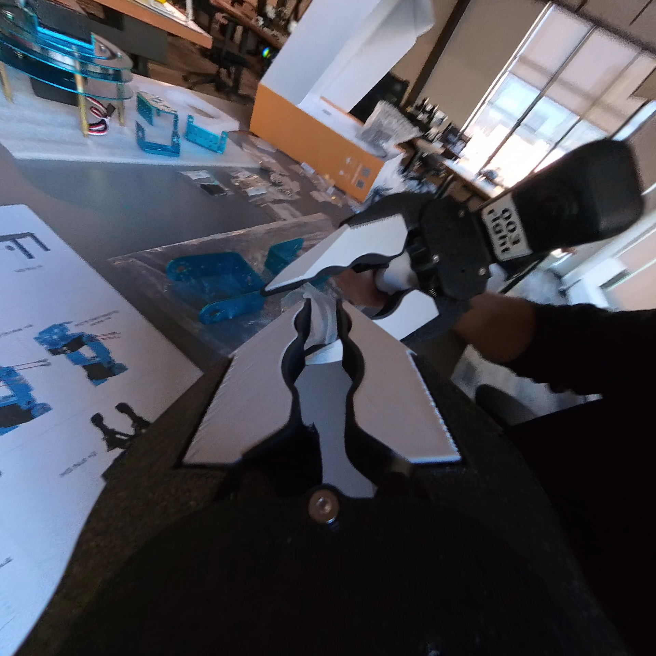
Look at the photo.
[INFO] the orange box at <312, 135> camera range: 0.547 m
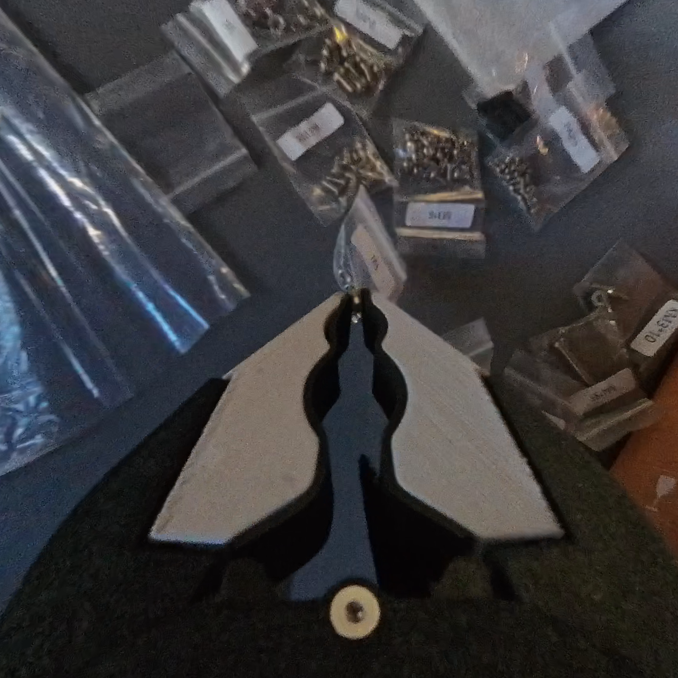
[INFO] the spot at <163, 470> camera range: 0.076 m
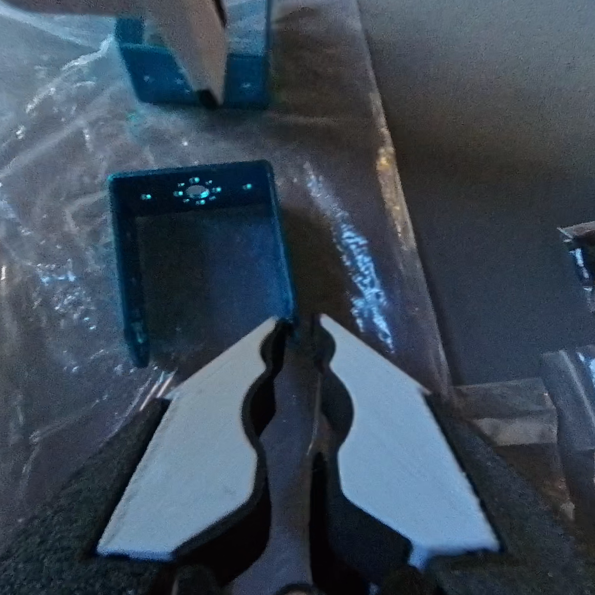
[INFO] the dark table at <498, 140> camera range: 0.194 m
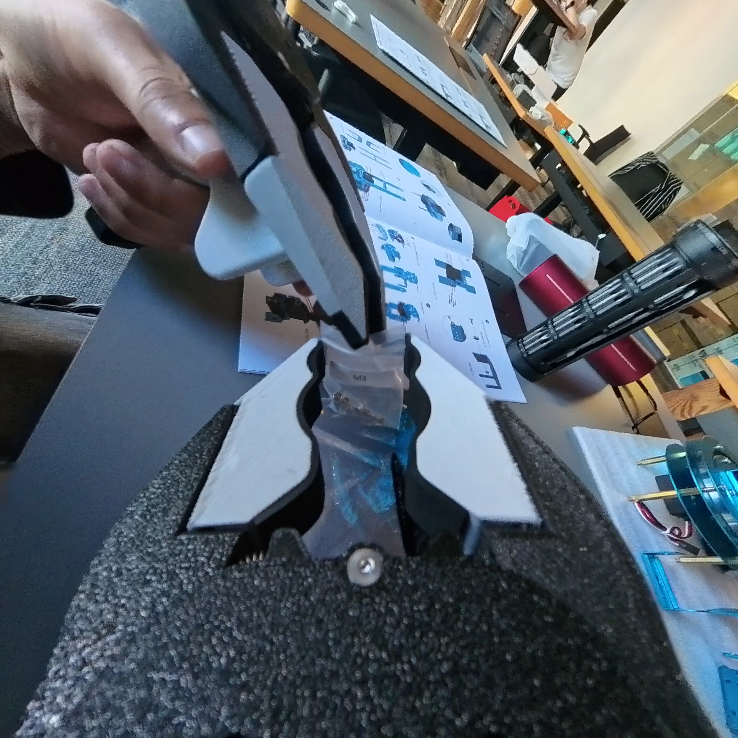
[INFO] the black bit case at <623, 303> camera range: 0.270 m
